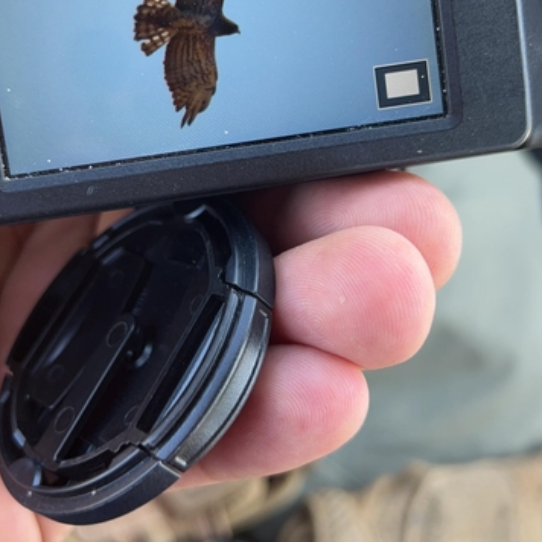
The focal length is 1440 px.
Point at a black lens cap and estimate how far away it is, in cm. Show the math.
Pixel: (136, 361)
Endpoints: (29, 507), (239, 212)
Apparent span = sqrt((239 - 29)^2 + (507 - 212)^2) = 362 px
Physical span ≈ 5.2 cm
Distance = focal length * physical span / apparent span = 1440 * 5.2 / 362 = 20.7 cm
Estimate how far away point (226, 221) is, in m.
0.215
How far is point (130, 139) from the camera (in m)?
0.203
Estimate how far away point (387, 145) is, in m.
0.206
